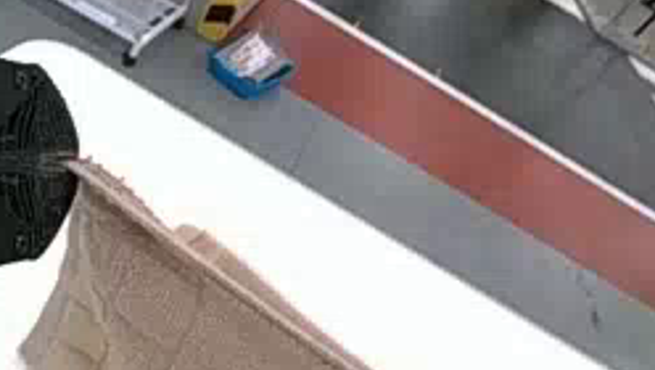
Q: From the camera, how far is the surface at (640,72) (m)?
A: about 5.826 m
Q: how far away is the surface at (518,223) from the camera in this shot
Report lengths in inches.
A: about 96.4 in
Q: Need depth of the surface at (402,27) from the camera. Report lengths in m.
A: about 3.441 m
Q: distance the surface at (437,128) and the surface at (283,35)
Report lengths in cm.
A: about 82.3 cm
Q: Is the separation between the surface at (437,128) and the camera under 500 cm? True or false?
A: true
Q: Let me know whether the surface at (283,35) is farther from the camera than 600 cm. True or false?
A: false
